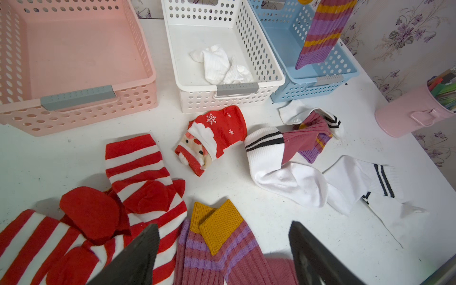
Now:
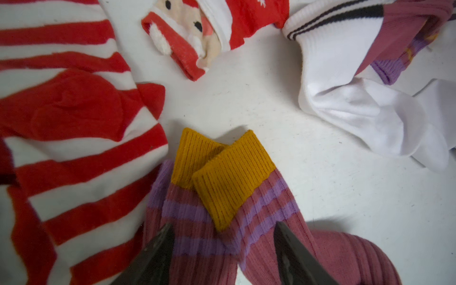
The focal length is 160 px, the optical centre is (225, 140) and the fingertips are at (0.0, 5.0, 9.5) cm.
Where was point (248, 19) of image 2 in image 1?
[225, 140]
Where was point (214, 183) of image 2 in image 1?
[210, 230]
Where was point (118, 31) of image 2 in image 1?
[163, 154]
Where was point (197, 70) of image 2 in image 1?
[200, 171]
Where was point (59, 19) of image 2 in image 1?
[141, 155]
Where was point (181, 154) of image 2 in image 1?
[193, 215]
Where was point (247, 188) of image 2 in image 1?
[227, 232]
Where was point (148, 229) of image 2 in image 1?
[179, 255]
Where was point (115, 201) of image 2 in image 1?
[164, 241]
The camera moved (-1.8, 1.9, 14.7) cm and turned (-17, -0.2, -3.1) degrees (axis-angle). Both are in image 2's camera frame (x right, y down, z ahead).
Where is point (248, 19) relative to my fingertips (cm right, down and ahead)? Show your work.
In image 1: (225, 140)
Lens distortion: small, but non-square pixels can throw off triangulation
Depth by eye ~ 15.8 cm
Right of the camera ~ 2.3 cm
Down from the camera ~ -11.2 cm
Offset = (right, down, depth) - fingertips = (2.3, -11.2, 15.8) - (0.0, 5.0, 9.5) = (2.3, -16.2, 6.3) cm
If I closed now, would that point be between the fingertips? no
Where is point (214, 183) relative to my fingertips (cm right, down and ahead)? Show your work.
In image 1: (210, 230)
Lens distortion: small
Without the rotation = (210, 230) rotated by (17, 0.2, 3.1) degrees = (209, 174)
Parallax in y = 174 - 183 = -9 px, too small to triangulate
Depth by eye ~ 11.5 cm
Right of the camera ~ -0.8 cm
Down from the camera ~ 2.9 cm
Offset = (right, down, depth) - fingertips = (-0.8, 2.9, 11.5) - (0.0, 5.0, 9.5) = (-0.8, -2.1, 2.0) cm
If I closed now, would that point be between the fingertips? no
